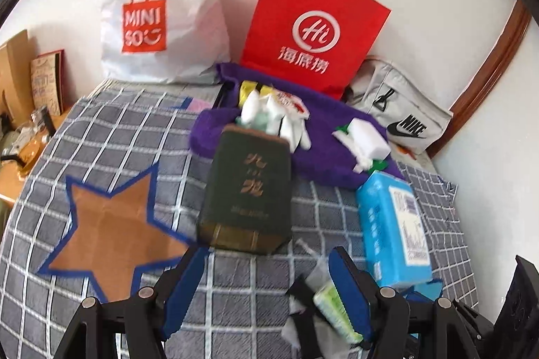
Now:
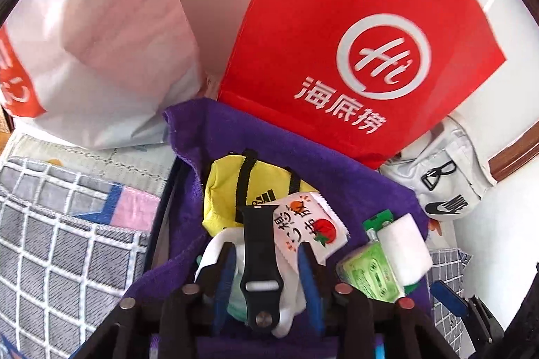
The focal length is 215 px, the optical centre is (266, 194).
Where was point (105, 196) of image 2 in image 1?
[183, 100]
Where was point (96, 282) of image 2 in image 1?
[176, 129]
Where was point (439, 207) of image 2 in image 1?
[398, 127]
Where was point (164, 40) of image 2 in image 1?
[219, 32]
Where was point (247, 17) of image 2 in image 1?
[252, 23]
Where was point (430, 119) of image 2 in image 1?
[355, 59]
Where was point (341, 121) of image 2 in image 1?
[304, 68]
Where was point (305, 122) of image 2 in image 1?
[286, 72]
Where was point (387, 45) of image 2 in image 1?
[314, 24]
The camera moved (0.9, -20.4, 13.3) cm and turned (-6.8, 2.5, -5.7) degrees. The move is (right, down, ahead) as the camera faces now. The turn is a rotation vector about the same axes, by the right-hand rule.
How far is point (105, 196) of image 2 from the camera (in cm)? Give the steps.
Same point in image 1: (183, 100)
Lens distortion: too large to triangulate
Depth by eye: about 15.1 cm
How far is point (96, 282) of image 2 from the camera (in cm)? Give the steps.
Same point in image 1: (176, 129)
Lens distortion: too large to triangulate
Depth by eye: about 12.1 cm
